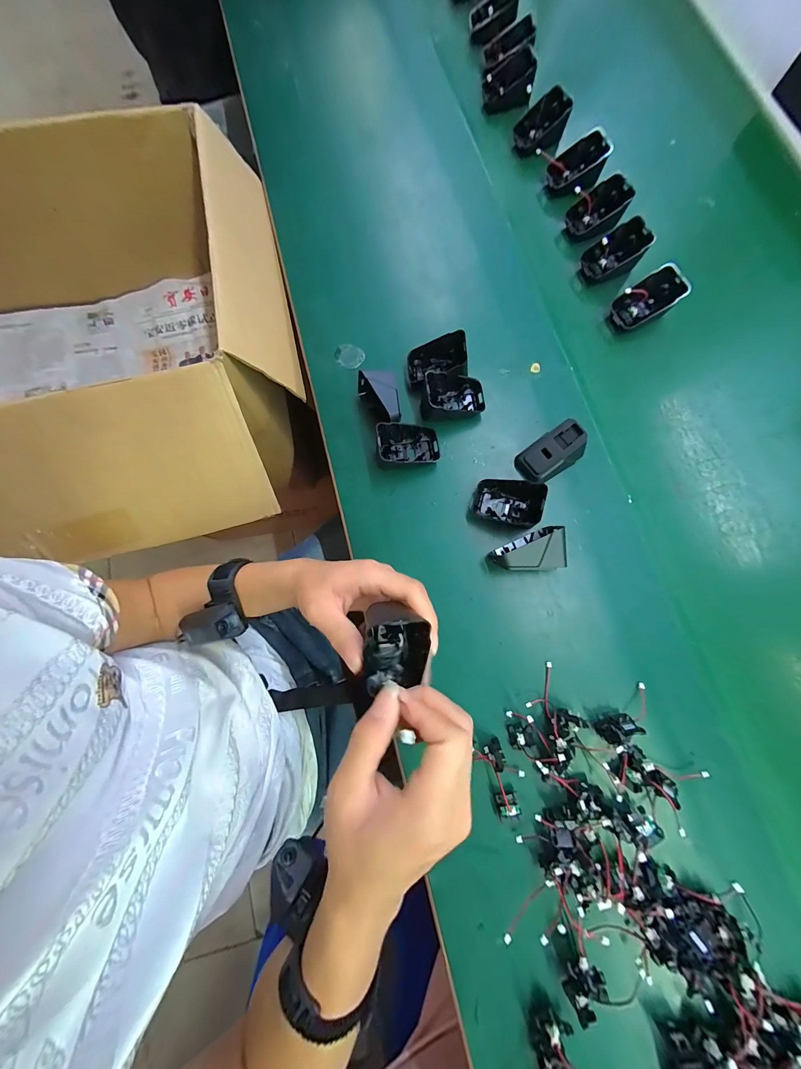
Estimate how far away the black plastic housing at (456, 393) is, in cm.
37.7
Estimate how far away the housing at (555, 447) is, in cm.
35.6
